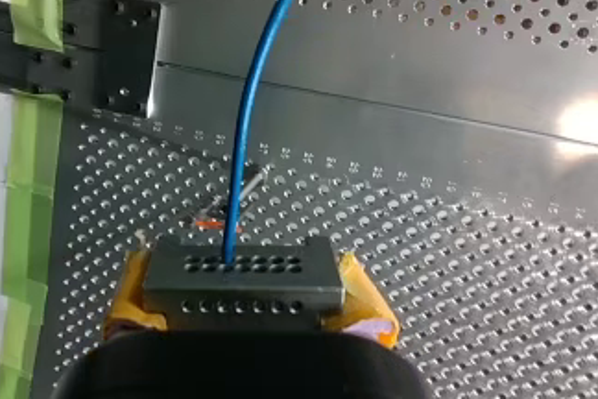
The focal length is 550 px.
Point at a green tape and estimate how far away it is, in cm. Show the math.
Position in the image: (26, 0)
Edges: (11, 1), (61, 3)
Size in the image = √((61 - 11)² + (3 - 1)²) = 50 px
Physical size ≈ 4.6 cm
Depth = focal length · physical size / size in the image = 550 · 4.6 / 50 = 50.6 cm
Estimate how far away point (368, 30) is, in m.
0.447
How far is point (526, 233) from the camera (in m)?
0.455
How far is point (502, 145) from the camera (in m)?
0.444
